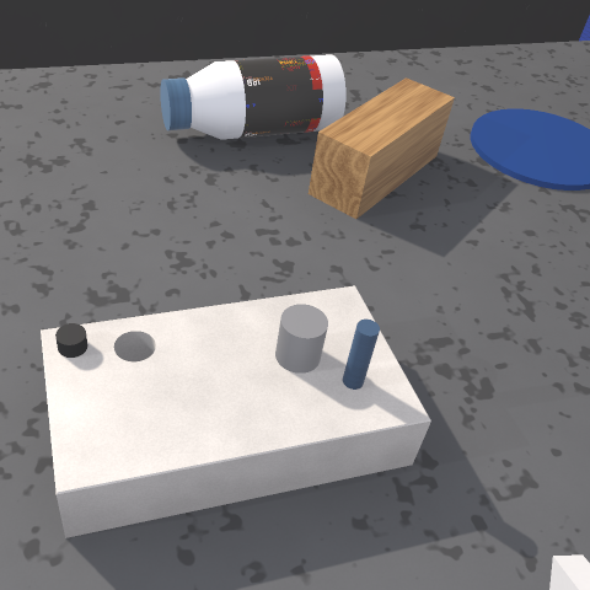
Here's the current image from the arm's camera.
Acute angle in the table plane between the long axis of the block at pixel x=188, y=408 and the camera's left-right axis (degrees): 19
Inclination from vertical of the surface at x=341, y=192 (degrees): 0
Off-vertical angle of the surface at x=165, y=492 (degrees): 0
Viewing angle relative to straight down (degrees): 47
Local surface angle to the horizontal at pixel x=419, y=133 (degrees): 90
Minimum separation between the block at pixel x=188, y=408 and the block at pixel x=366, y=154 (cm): 9
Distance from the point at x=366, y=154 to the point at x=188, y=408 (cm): 18
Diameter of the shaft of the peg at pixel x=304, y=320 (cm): 2
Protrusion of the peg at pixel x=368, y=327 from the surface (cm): 3
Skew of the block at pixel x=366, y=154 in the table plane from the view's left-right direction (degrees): 53
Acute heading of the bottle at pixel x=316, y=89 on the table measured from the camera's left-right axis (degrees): 19
